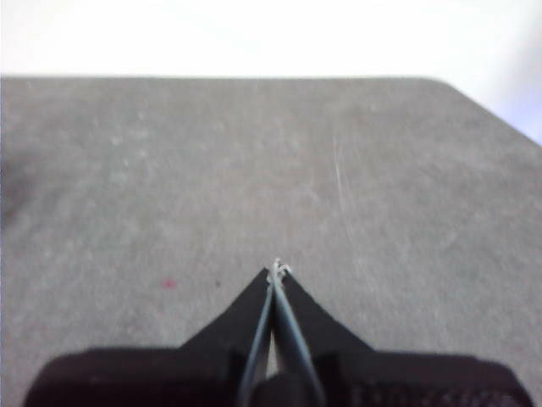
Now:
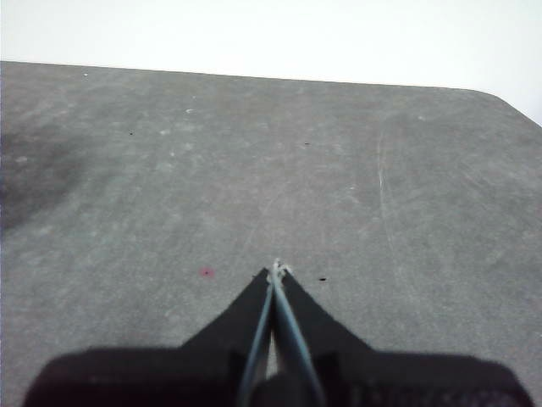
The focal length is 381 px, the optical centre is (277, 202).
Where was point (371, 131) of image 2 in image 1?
[327, 124]
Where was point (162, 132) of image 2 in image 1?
[114, 141]
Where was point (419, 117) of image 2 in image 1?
[372, 108]
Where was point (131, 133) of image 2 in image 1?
[82, 144]
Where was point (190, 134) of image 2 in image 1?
[144, 141]
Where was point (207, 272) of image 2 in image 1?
[168, 284]
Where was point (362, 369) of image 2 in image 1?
on the gripper
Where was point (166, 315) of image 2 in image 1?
[128, 332]
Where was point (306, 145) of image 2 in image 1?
[264, 144]
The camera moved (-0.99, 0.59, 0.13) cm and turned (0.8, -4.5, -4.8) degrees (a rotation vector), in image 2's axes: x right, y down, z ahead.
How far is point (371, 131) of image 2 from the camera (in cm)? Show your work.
Same point in image 1: (327, 124)
Lens distortion: small
Without the rotation = (327, 124) rotated by (-0.8, 4.5, 4.8) degrees = (364, 134)
Parallax in x = 364 - 371 = -7 px, too small to triangulate
Depth by eye ≈ 55.4 cm
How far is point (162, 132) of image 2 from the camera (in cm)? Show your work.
Same point in image 1: (114, 141)
Lens distortion: small
Without the rotation = (114, 141) rotated by (-0.8, 4.5, 4.8) degrees = (154, 136)
Parallax in x = 154 - 162 = -8 px, too small to triangulate
Depth by eye ≈ 50.1 cm
